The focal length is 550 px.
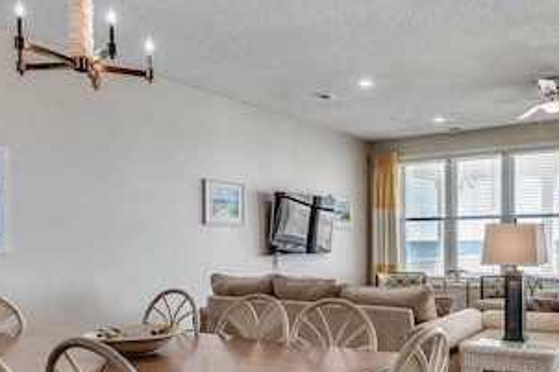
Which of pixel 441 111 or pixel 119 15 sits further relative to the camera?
pixel 441 111

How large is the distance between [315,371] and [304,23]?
258cm

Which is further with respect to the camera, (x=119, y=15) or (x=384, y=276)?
(x=384, y=276)

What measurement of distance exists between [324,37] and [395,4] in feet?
2.44

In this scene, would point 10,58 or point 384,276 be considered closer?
point 10,58

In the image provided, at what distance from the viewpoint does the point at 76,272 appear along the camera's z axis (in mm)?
4421

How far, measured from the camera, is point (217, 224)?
5.66 m

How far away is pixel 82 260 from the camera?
4.47m

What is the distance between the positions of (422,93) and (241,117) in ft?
6.34

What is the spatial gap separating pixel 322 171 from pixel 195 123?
227cm

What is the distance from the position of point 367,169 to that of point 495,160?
187cm

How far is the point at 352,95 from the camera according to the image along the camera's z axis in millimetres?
5684

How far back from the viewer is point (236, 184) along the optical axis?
5.90 metres

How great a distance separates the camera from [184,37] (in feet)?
13.7

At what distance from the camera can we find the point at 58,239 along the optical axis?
4.33m

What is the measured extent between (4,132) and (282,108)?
299 centimetres

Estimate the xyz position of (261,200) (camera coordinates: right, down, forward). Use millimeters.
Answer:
(-169, 173, 6236)

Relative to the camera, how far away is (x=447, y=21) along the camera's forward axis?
3658mm

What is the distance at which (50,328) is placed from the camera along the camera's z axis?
2961 millimetres

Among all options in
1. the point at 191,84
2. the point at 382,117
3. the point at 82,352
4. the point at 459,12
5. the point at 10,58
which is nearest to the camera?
the point at 82,352

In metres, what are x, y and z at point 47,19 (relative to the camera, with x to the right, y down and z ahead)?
(-1.50, -1.09, 3.92)

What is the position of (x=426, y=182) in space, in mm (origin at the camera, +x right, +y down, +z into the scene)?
(2200, -51, 7997)

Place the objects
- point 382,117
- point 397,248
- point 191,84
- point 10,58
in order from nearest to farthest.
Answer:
point 10,58
point 191,84
point 382,117
point 397,248
